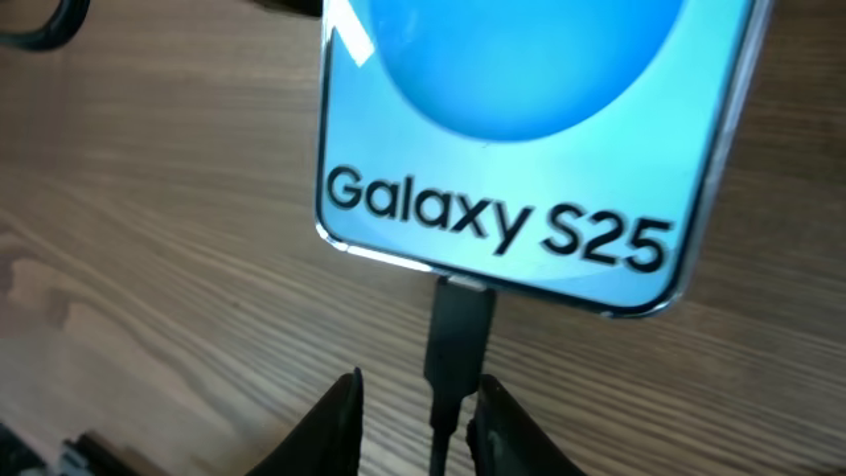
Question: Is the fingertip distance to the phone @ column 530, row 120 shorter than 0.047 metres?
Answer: No.

